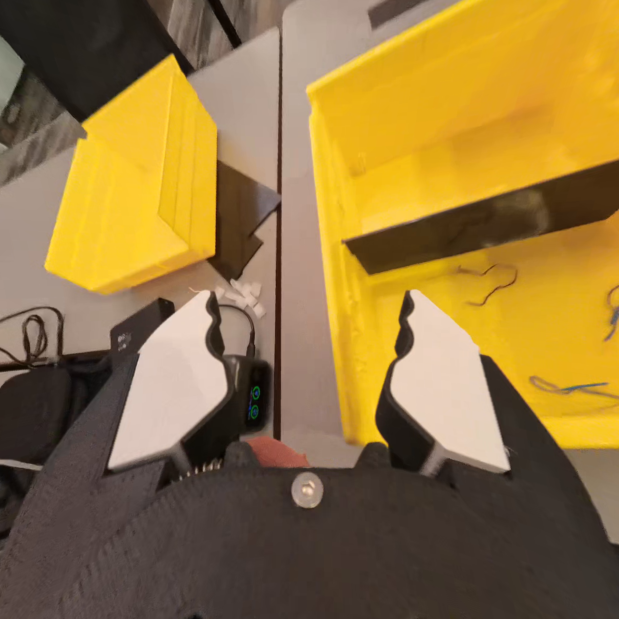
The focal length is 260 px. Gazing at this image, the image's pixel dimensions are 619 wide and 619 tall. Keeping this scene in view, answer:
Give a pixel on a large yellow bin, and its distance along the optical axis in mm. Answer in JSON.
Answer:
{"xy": [435, 134], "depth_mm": 257}

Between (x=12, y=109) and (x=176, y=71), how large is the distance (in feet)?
17.676

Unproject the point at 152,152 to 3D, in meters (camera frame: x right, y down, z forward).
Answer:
(-0.293, -0.293, 0.486)

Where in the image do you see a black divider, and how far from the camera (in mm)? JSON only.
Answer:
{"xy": [486, 228], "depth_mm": 199}

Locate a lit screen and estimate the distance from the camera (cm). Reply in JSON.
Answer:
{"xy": [256, 402], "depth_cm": 26.4}

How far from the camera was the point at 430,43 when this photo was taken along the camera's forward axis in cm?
19.3

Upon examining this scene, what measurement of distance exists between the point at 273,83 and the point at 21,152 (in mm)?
4514

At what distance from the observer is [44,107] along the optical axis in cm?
318.8

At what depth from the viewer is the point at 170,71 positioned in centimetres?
37.8

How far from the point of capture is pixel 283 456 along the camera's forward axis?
22.3cm

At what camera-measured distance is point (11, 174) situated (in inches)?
117.51

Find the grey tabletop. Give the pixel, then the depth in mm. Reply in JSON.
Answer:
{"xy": [301, 167], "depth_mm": 348}

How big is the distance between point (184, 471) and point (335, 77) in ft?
0.934

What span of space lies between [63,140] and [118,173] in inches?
135.82

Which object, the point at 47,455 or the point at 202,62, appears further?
the point at 202,62

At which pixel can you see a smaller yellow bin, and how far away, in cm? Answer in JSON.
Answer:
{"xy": [134, 201], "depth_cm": 48.3}

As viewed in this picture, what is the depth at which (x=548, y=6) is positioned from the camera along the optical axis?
6.69 inches

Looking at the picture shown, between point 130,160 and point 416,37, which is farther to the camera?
point 130,160

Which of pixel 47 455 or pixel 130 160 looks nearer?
pixel 47 455

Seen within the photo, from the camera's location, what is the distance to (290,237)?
32.2 centimetres

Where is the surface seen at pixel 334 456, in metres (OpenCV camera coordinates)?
(0.023, 0.134, 0.237)

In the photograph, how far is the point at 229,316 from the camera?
0.338 m
